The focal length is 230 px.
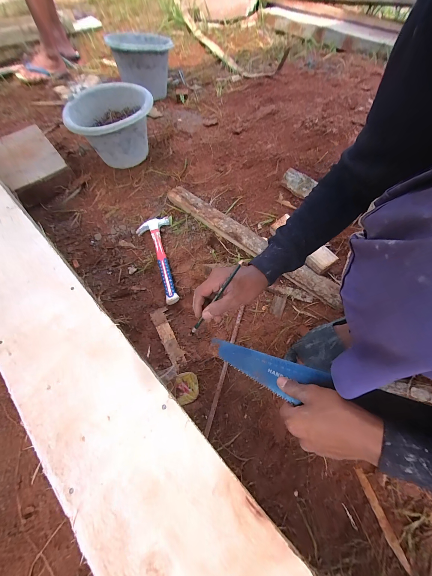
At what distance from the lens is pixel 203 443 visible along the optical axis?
29.1cm

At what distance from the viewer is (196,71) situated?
1.301 metres

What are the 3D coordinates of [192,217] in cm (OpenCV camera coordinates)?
(-7.2, -21.2, 68.2)

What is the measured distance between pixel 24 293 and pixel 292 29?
221.0cm

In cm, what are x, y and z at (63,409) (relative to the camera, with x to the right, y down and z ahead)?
(-21.8, 17.4, 32.5)

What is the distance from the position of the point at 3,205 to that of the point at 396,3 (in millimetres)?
2471

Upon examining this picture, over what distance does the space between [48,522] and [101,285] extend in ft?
1.553

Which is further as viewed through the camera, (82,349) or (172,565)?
(82,349)

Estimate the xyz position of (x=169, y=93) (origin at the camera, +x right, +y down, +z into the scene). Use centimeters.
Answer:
(-23.2, -96.6, 112.8)

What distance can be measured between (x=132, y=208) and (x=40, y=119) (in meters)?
0.781

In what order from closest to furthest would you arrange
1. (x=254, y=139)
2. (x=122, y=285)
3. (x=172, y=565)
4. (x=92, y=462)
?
1. (x=172, y=565)
2. (x=92, y=462)
3. (x=122, y=285)
4. (x=254, y=139)

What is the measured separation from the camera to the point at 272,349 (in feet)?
1.670

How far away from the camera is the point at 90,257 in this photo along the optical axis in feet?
2.170

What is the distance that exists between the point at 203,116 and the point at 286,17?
150.8cm

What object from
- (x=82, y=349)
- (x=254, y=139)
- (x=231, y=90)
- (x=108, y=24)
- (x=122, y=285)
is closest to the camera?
(x=82, y=349)

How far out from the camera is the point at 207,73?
1243mm

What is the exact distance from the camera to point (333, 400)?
275 mm

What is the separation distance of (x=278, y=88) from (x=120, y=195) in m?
0.780

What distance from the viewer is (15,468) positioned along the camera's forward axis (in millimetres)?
430

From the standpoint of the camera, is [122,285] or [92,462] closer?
[92,462]

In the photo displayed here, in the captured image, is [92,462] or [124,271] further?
[124,271]

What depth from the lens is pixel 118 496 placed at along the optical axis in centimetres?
27.6

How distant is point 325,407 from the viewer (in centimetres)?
27.2
